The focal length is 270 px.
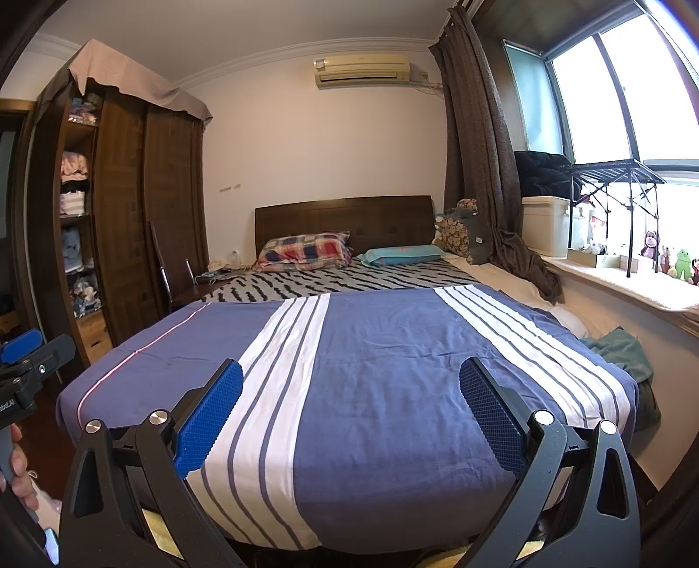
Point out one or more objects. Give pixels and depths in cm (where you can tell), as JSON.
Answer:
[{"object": "windowsill", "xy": [611, 280]}, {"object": "green cloth", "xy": [620, 350]}, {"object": "striped blanket", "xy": [393, 371], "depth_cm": 53.8}]

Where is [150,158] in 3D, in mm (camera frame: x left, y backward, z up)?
(1435, -1387, 934)

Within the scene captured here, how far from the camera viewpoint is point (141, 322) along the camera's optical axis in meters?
1.433

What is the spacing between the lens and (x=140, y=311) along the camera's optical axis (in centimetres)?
142.5

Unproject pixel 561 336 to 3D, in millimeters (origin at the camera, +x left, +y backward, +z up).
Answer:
(-600, -579, -136)

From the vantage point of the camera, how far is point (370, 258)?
5.858 feet

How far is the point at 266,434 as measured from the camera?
371 millimetres

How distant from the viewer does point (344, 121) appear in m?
1.981

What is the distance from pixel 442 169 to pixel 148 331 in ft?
7.575

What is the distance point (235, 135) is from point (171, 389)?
7.625 feet

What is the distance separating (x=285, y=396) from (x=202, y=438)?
0.444 metres

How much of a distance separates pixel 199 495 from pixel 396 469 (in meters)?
0.334

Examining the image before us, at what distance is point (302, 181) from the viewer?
212.3 cm

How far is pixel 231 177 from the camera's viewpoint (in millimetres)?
2126

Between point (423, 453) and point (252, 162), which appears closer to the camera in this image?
point (423, 453)

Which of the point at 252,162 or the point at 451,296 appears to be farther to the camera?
the point at 252,162

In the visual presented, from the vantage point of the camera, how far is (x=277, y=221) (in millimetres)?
2139

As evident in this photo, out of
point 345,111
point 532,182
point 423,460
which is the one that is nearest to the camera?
point 423,460
